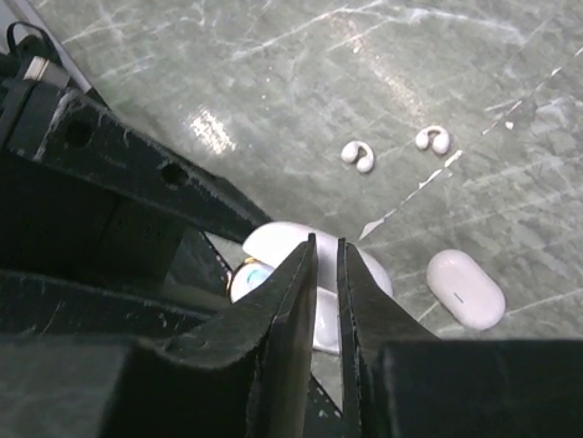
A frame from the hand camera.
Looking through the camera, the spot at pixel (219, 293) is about 17.2 inches away.
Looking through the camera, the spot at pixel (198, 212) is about 6.6 inches away.
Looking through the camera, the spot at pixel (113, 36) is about 18.6 inches away.
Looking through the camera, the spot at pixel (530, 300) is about 14.5 inches away.
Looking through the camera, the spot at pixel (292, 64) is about 16.7 inches away.
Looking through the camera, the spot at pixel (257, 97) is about 17.0 inches away.
